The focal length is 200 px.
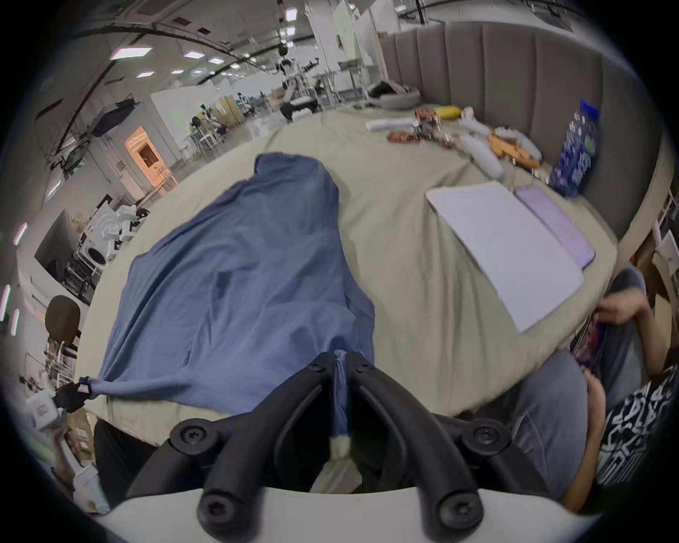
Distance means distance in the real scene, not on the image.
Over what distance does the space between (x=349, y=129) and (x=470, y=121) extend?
0.340 meters

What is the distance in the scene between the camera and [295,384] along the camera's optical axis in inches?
3.01

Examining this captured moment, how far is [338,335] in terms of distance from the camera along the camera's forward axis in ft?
0.517

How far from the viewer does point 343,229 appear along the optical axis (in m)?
0.249

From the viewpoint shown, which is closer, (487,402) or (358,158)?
(487,402)

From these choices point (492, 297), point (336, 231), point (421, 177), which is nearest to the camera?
point (492, 297)

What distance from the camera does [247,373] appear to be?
158 millimetres

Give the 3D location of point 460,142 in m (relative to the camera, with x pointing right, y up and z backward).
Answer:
(0.242, 0.258, -0.298)

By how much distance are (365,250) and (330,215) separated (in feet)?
0.267

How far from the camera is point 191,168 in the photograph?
11.757 ft

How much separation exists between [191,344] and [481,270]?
354 mm

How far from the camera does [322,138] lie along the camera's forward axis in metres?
0.482

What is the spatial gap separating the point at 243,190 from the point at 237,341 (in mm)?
315

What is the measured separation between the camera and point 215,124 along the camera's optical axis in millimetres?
4212

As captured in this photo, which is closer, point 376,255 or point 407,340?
point 407,340

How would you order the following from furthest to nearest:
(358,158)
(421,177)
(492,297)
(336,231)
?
(358,158) > (421,177) > (336,231) > (492,297)

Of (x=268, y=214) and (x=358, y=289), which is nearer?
(x=358, y=289)

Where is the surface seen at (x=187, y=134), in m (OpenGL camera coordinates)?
(-4.754, 4.310, -4.111)

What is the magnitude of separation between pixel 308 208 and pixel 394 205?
12.1 centimetres

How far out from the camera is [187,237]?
0.349 meters

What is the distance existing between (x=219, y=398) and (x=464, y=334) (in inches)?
9.33

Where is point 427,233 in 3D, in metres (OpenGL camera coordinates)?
(0.101, 0.044, -0.215)

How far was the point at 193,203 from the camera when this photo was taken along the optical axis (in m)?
0.477
